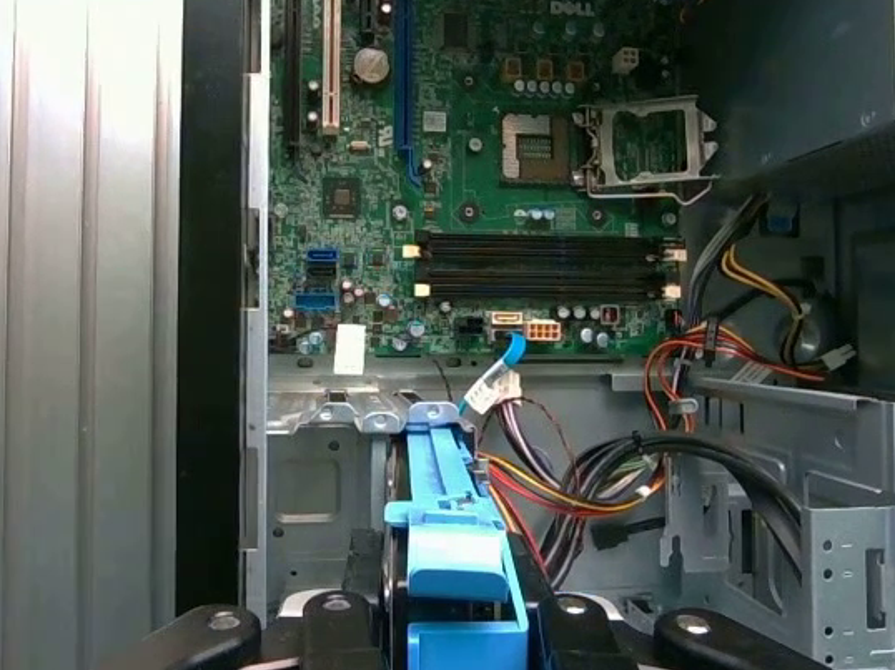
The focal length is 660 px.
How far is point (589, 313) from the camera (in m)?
0.37
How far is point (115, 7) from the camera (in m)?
0.38
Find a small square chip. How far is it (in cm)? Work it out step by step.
Position in the image: (343, 198)
Opposite edges: (341, 177), (341, 218)
Apparent size = 218 − 177 = 41 px
True size ≈ 2.3 cm
Distance = focal length × true size / apparent size = 660 × 2.3 / 41 = 37.0 cm
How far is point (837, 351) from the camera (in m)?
0.39
